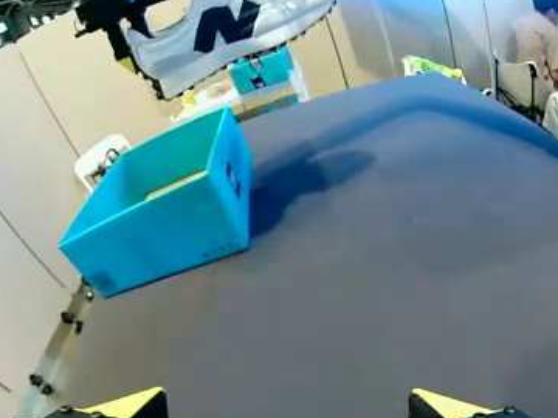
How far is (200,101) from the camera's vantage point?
1.889 metres

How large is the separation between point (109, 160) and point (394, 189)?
2028 mm

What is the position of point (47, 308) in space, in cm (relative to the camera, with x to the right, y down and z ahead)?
(-154.1, 57.3, 169.5)

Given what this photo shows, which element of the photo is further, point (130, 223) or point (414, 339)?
point (130, 223)

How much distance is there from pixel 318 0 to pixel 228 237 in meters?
0.368

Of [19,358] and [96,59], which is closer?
[19,358]

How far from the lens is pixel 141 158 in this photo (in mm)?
777

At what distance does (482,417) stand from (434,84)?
0.991 m

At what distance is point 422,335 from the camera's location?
290 millimetres

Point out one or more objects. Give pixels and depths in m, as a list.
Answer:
- box (169, 202): 0.436 m
- shoe (230, 25): 0.379 m

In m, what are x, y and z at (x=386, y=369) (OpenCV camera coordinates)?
(0.104, 0.151, 0.275)

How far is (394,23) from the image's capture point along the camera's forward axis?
1.830 meters

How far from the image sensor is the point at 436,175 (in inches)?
19.48

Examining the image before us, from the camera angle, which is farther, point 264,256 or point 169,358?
point 264,256

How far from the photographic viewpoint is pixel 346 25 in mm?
2014

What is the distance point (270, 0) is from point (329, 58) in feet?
6.598

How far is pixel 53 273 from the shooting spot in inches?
71.43

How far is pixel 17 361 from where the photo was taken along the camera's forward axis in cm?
135.5
